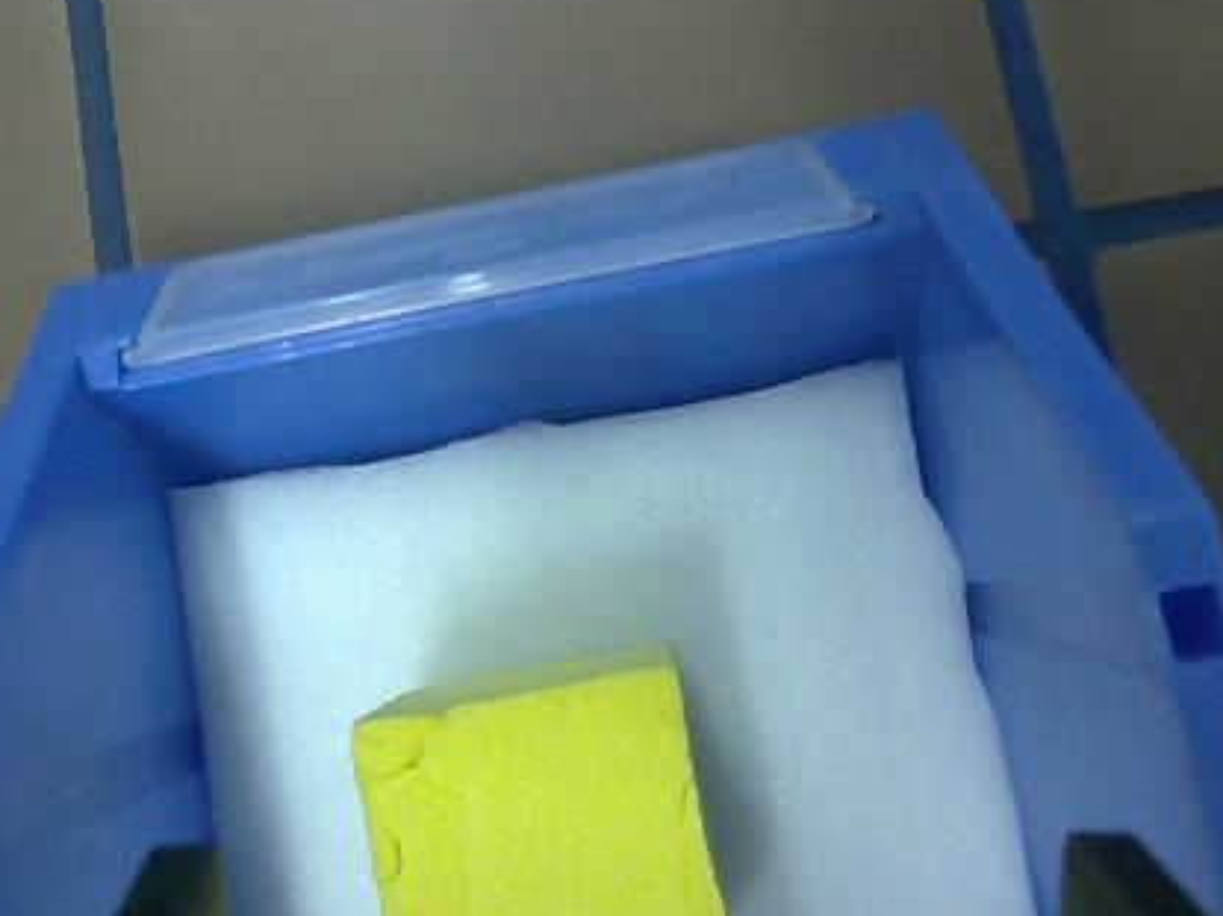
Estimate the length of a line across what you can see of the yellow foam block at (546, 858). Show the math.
Actual size ≈ 5.8 cm
Endpoints: (379, 885), (705, 834)
Size in the image = √((705 - 379)² + (885 - 834)²) = 330 px
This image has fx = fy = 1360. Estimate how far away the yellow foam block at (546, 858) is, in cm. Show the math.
Depth = focal length · actual size / size in the image = 1360 · 5.8 / 330 = 23.9 cm
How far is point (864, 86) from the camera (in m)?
0.345
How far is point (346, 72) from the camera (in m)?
0.359
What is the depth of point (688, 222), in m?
0.281
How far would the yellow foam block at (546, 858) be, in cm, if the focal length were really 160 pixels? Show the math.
Depth = focal length · actual size / size in the image = 160 · 5.8 / 330 = 2.8 cm
